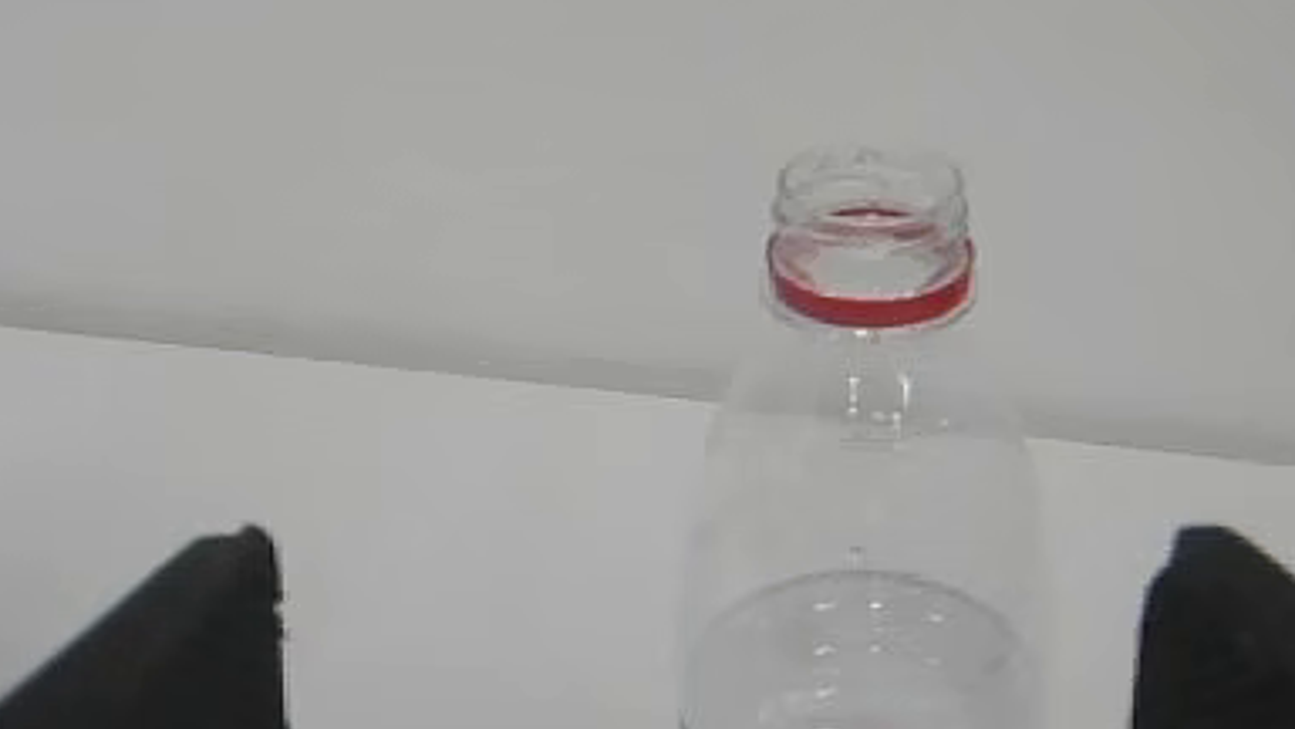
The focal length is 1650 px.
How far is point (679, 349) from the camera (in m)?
0.607
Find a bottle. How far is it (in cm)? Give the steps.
Position in the image: (865, 548)
Edges: (682, 631), (1037, 631)
Size in pixels = 1037 − 682 = 355 px
Real size ≈ 5.7 cm
Depth = focal length × real size / size in pixels = 1650 × 5.7 / 355 = 26.5 cm
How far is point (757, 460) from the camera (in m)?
0.254
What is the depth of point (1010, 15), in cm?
51.4
